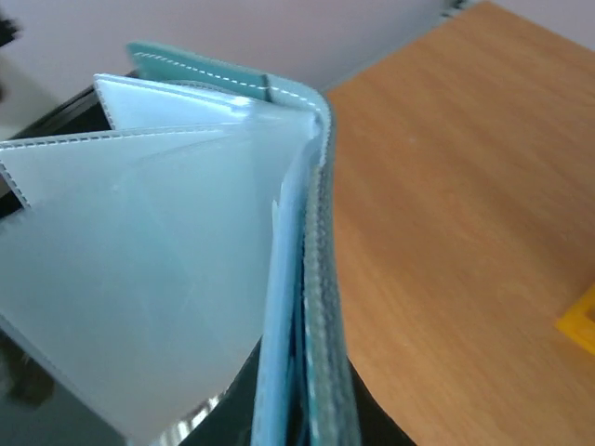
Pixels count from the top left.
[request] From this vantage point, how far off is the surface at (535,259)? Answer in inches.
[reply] Roughly 17 in.
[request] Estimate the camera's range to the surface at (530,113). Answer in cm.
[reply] Maybe 54 cm.
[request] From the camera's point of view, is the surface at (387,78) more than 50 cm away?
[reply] yes
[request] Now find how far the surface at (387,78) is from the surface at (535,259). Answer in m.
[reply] Around 0.40 m.
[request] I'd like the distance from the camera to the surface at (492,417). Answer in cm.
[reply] Around 37 cm.
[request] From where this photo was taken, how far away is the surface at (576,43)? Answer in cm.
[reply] I'd estimate 58 cm.
